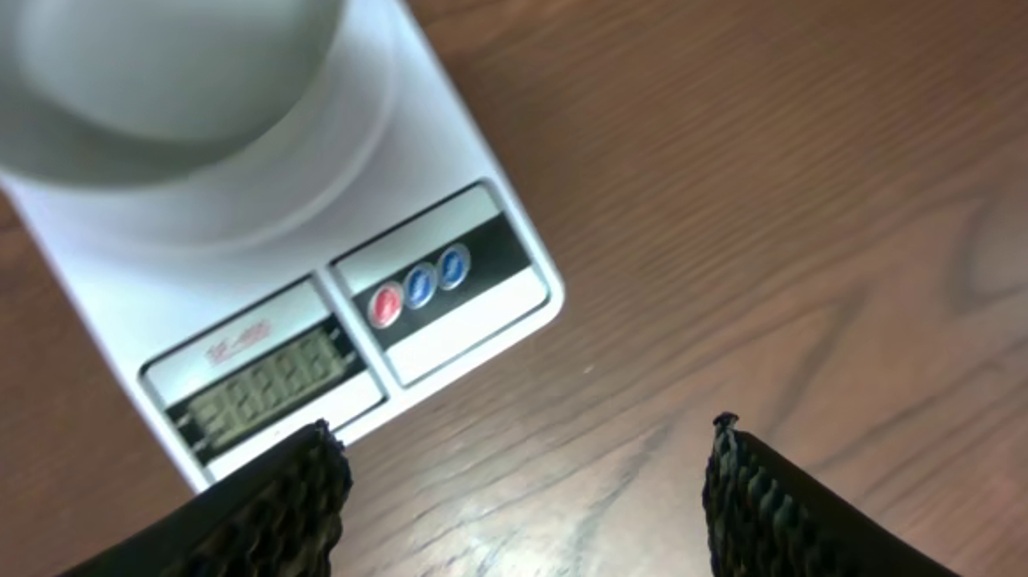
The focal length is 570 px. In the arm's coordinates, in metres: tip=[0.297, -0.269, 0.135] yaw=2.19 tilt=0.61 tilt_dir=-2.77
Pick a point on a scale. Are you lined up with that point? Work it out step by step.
Scale: pixel (293, 314)
Going straight down, the gripper lands at: (468, 390)
Error right in the picture ≈ -0.065 m
Error up in the picture ≈ 0.029 m
Picture right, in the arm's axes = (cos(yaw), sin(yaw)) = (cos(2.19), sin(2.19)) = (-0.580, 0.814)
Picture up, in the arm's axes = (-sin(yaw), cos(yaw)) = (-0.814, -0.580)
Move = error right × picture right + error up × picture up = -0.065 × (-0.580, 0.814) + 0.029 × (-0.814, -0.580) = (0.014, -0.070) m
New position = tip + move = (0.297, -0.269) + (0.014, -0.070) = (0.311, -0.339) m
Distance to move = √(0.014² + (-0.070)²) = 0.071 m
Lined up (within 0.02 m)? 0.071 ≥ 0.02, so no
